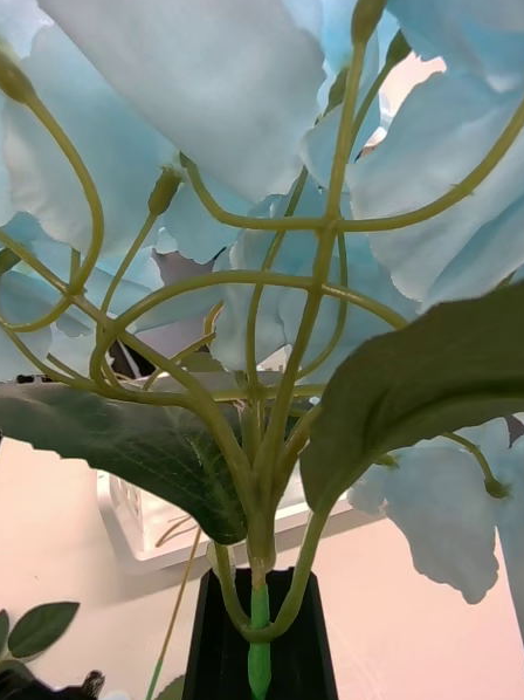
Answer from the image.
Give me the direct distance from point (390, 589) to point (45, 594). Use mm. 401 mm.
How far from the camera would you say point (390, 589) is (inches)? 19.5 in.
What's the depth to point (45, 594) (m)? 0.536 m.
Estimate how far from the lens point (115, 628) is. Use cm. 49.2 cm.
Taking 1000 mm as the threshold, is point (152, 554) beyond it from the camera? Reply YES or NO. NO.
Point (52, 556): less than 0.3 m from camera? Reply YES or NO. NO.
